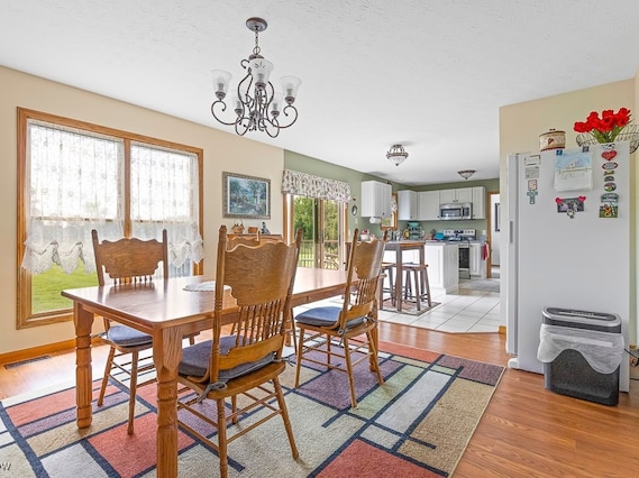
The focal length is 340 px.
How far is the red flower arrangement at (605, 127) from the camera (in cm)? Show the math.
Opposite edges: (573, 128), (631, 121)
Actual size ≈ 39.3 cm
Size in pixels = √((631 - 573)² + (128 - 121)²) = 58 px
Distance = focal length × actual size / size in pixels = 340 × 39.3 / 58 = 230.4 cm
